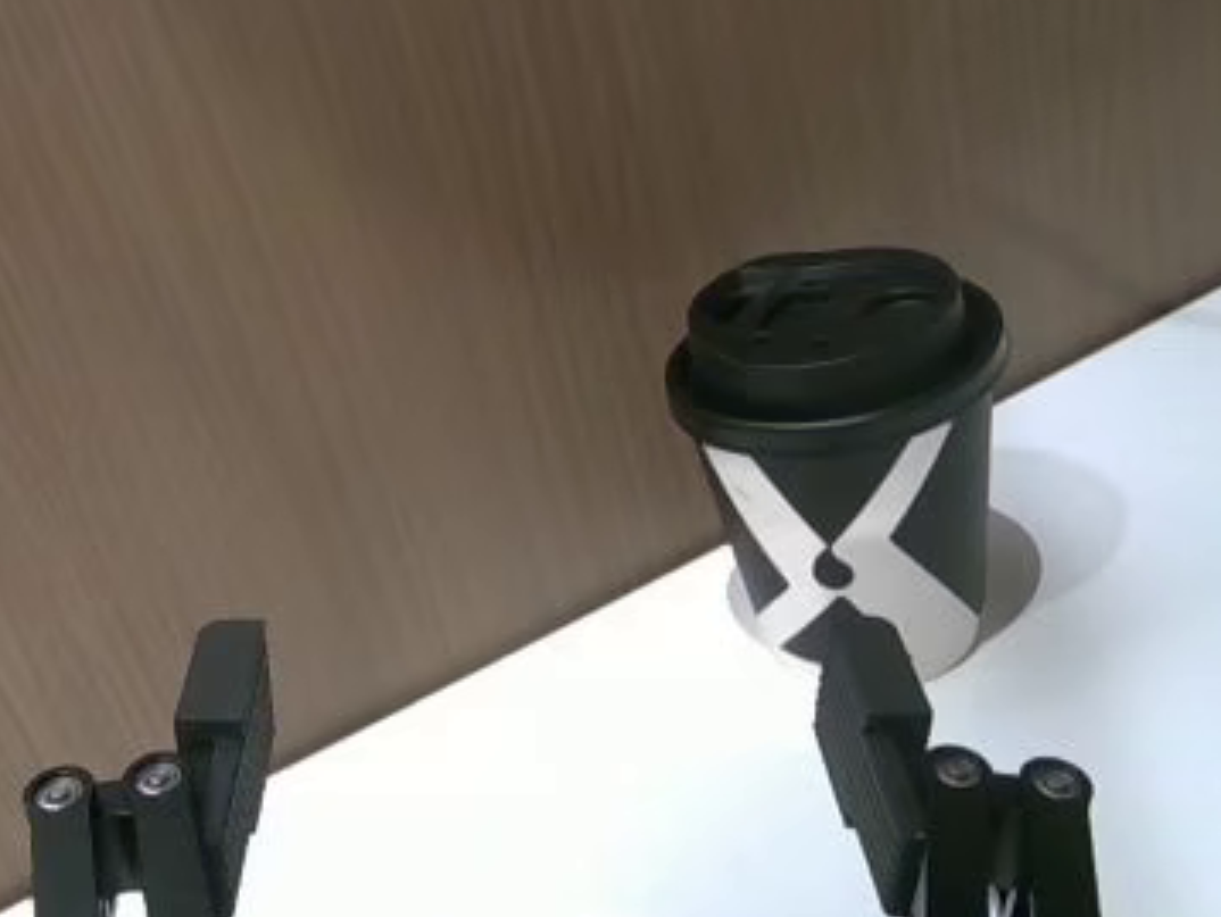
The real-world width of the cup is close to 3.0 inches.
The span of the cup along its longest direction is 4.6 inches.
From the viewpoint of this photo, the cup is 13.0 inches away.
